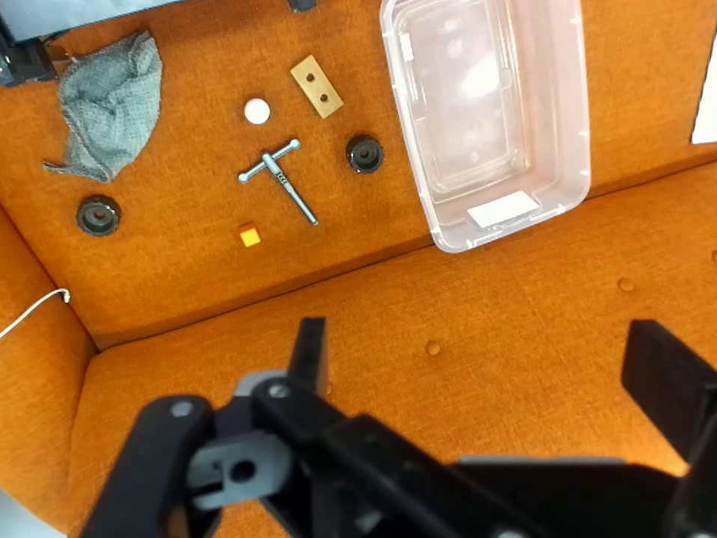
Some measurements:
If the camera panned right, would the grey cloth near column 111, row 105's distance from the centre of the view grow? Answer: yes
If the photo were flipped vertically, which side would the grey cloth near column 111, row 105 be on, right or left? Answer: left
